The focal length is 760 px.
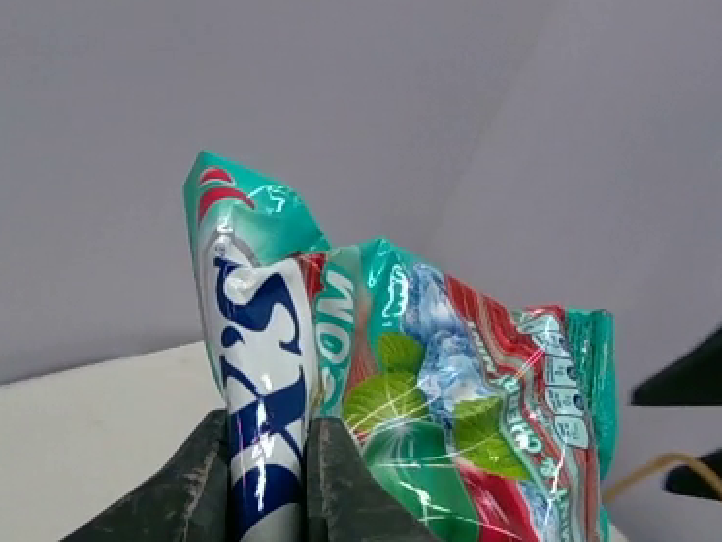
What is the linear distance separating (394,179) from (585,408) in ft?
2.271

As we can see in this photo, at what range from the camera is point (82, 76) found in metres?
0.550

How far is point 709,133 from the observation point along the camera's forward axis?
798mm

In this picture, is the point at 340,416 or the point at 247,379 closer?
the point at 247,379

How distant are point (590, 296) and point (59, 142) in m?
0.607

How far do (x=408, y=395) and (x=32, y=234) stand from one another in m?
0.518

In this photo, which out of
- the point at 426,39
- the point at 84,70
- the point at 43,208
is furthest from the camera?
the point at 426,39

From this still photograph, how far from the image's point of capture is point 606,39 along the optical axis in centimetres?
85.9

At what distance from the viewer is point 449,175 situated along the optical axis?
0.947m

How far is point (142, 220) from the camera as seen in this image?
671 mm

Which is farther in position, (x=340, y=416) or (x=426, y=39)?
(x=426, y=39)

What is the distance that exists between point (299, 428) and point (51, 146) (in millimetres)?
510

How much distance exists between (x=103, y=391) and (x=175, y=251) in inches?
5.97

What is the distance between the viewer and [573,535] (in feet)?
0.579

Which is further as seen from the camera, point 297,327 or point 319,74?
point 319,74

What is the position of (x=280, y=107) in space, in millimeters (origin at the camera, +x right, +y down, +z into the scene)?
(-73, -145, 697)

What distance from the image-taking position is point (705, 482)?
0.401 metres

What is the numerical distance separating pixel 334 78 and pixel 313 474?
0.644m

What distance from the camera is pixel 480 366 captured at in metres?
0.185

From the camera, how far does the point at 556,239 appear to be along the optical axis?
3.034ft

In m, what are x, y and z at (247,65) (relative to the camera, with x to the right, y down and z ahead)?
(-0.095, -0.169, 0.642)

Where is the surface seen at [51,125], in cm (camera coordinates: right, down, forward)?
(-22.7, -10.7, 55.6)

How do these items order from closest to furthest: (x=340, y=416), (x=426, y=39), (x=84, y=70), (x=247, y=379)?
(x=247, y=379)
(x=340, y=416)
(x=84, y=70)
(x=426, y=39)
